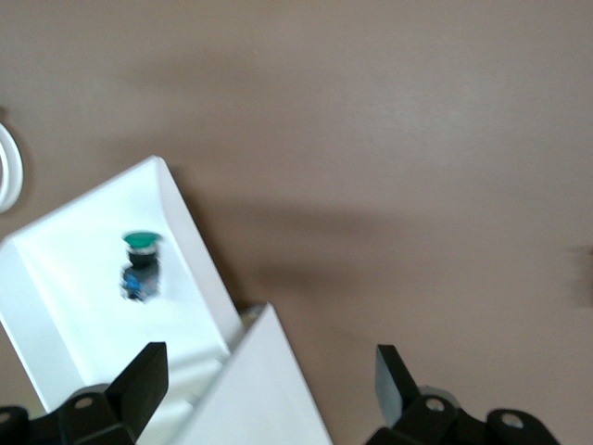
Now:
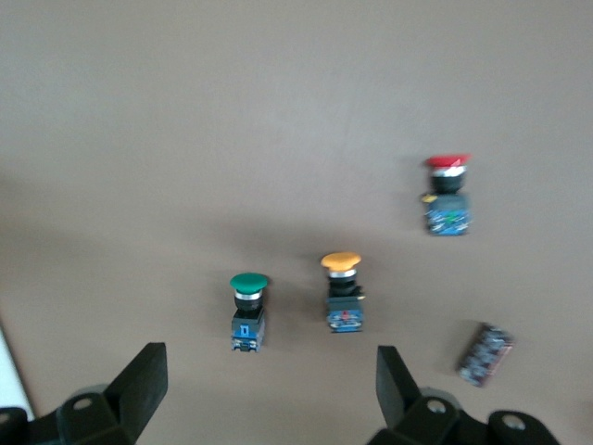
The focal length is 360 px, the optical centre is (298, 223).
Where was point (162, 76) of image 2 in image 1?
[437, 98]
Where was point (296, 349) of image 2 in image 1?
[566, 333]
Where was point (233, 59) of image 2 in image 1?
[508, 75]
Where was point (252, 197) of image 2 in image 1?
[525, 200]
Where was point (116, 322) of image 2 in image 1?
[389, 320]
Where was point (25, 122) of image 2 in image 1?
[304, 152]
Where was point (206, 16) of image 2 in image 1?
[480, 38]
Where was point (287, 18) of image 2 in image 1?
[566, 29]
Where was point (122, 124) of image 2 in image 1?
[397, 145]
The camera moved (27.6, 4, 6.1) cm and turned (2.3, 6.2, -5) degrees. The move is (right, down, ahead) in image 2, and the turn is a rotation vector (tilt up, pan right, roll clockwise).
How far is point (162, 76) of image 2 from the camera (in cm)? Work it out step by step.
In image 1: (437, 98)
Lens distortion: small
Without the rotation = (437, 98) rotated by (-2.3, -6.2, 5) degrees = (402, 128)
Shift in x = 402 − 162 = 240 px
Pixels from centre = 402 − 298 = 104 px
Depth = (focal length × move right − pixels from centre × move ahead) ÷ shift = (360 × 27.6 − 104 × 6.1) ÷ 240 = (9936 − 634.4) ÷ 240 = 9301.6 ÷ 240 = 38.8 cm
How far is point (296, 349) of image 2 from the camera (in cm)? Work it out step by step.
In image 1: (566, 333)
Lens distortion: small
Without the rotation = (566, 333) rotated by (-2.3, -6.2, 5) degrees = (503, 361)
Shift in x = 503 − 296 = 207 px
Pixels from centre = 503 − 298 = 205 px
Depth = (focal length × move right − pixels from centre × move ahead) ÷ shift = (360 × 27.6 − 205 × 6.1) ÷ 207 = (9936 − 1250.5) ÷ 207 = 8685.5 ÷ 207 = 42.0 cm
